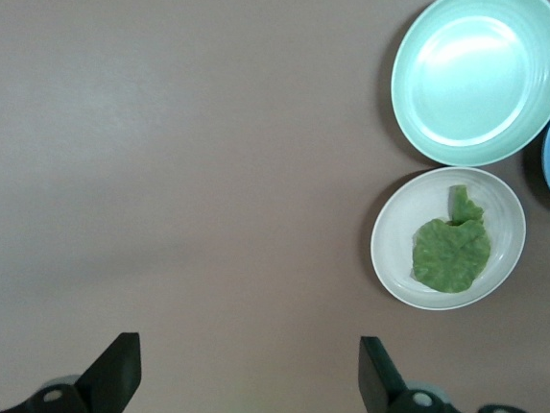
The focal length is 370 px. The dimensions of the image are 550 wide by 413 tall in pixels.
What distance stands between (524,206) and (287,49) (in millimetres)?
371

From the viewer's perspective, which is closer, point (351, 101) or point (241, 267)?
point (351, 101)

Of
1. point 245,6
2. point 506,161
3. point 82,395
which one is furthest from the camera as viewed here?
point 506,161

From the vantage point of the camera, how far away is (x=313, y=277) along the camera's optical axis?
521 millimetres

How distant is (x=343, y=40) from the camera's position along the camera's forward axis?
436 millimetres

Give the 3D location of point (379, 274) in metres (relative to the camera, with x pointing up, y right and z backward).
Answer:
(-0.090, 0.139, -0.493)

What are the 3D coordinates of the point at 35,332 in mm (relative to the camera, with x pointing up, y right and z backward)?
(-189, -359, -547)

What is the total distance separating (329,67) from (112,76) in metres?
0.260

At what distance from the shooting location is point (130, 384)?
5.53 inches

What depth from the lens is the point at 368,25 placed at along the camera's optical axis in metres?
0.431

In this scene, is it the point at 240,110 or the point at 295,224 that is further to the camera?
the point at 295,224

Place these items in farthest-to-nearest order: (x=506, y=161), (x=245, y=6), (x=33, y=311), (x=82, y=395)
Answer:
(x=33, y=311) > (x=506, y=161) > (x=245, y=6) > (x=82, y=395)

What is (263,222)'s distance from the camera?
1.635ft

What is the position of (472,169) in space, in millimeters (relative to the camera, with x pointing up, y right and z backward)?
(45, 239, -450)

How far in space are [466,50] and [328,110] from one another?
0.170 meters

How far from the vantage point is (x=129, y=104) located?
0.455m

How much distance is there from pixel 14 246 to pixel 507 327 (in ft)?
2.346

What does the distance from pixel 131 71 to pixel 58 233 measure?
24.2 cm

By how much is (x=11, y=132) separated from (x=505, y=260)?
665mm

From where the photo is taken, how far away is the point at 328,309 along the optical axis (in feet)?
1.757

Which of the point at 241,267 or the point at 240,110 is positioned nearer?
the point at 240,110

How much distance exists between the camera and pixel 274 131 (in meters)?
0.465

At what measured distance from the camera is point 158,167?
0.477 m
